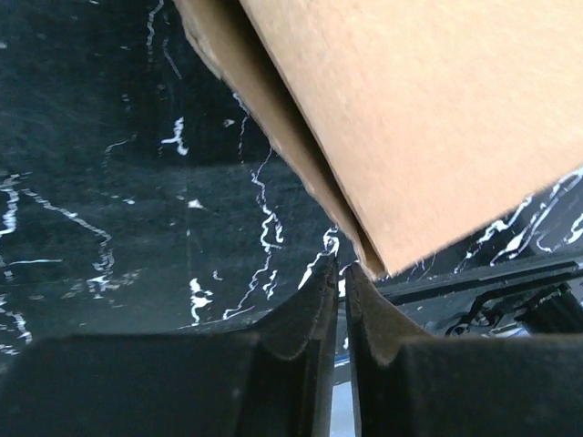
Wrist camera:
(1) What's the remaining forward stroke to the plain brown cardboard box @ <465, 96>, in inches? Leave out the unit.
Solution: 0.5
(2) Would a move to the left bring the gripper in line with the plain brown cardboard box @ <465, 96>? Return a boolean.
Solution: false
